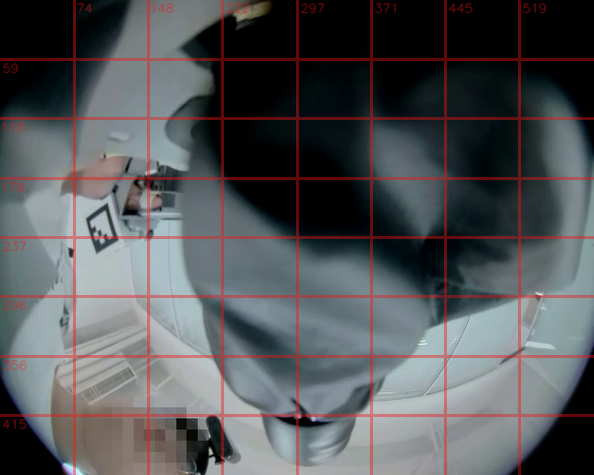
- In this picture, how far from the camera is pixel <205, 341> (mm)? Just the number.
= 1036
